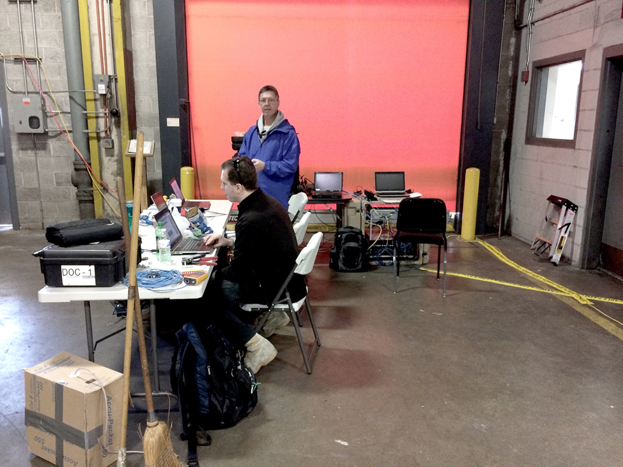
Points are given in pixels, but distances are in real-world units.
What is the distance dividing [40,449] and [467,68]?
229 inches

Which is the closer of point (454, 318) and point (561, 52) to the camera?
point (454, 318)

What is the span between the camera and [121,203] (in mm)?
1940

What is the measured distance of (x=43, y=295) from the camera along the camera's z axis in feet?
7.59

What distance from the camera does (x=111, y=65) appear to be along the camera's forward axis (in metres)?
6.08

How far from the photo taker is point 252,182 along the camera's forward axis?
2867 millimetres

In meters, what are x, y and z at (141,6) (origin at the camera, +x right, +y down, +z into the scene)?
(-2.01, -2.68, 6.20)

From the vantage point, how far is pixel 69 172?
21.0 feet

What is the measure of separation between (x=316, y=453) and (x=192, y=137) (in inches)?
193

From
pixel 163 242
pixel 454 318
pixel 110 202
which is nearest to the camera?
pixel 163 242

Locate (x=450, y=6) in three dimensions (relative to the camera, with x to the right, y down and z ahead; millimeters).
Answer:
(1655, -2713, 6262)

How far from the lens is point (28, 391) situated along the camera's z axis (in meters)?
2.24

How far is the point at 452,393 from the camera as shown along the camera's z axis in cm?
281

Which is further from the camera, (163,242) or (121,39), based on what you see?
(121,39)

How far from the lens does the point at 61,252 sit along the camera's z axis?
232 cm

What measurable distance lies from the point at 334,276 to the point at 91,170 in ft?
11.1

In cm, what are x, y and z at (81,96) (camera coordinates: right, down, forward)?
(-267, -160, 610)

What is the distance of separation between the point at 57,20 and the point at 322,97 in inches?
126

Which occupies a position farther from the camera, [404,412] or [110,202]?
[110,202]

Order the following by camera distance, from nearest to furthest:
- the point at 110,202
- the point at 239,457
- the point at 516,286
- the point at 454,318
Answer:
the point at 239,457, the point at 454,318, the point at 516,286, the point at 110,202

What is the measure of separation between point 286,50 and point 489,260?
11.2 feet

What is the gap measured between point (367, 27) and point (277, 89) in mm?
1309

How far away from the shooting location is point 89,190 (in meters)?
6.30
